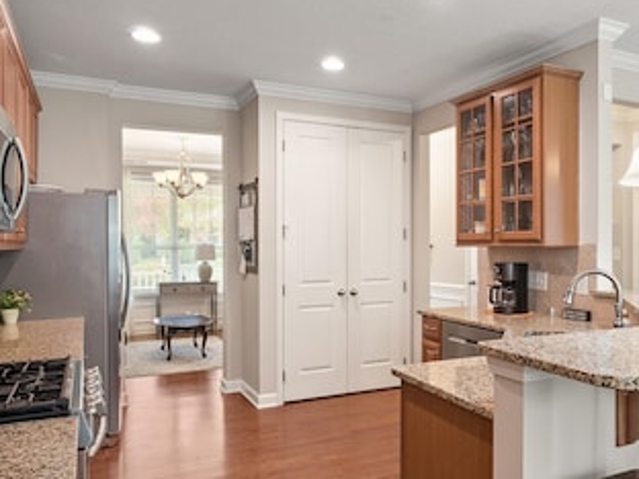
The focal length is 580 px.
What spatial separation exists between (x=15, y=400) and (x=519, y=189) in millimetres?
2972

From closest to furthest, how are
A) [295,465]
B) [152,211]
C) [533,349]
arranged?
[533,349] < [295,465] < [152,211]

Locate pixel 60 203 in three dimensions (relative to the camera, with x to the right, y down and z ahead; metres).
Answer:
(-1.57, -0.22, 3.76)

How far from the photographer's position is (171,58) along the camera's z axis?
13.4 feet

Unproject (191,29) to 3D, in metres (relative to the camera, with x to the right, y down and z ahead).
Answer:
(-0.74, -1.24, 3.53)

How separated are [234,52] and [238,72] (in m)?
0.46

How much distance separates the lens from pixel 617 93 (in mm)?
3702

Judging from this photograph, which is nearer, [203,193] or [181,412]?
[181,412]

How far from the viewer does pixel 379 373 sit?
509 cm

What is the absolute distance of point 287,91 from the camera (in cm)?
471

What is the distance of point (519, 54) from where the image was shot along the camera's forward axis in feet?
12.4

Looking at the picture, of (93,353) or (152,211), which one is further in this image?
(152,211)

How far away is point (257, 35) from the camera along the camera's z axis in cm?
360

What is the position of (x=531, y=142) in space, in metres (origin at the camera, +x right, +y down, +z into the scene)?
(1.32, -0.60, 3.47)

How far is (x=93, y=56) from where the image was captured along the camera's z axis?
160 inches

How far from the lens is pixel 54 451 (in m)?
1.32

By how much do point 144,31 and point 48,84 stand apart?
138 cm

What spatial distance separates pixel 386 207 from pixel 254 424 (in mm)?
2135

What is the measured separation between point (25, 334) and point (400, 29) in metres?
2.58

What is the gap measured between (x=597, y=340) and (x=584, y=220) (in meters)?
2.04

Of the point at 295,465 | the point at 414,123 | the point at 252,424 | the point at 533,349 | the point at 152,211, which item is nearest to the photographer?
the point at 533,349

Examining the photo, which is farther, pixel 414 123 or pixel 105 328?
pixel 414 123

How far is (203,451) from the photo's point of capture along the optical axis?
369 centimetres
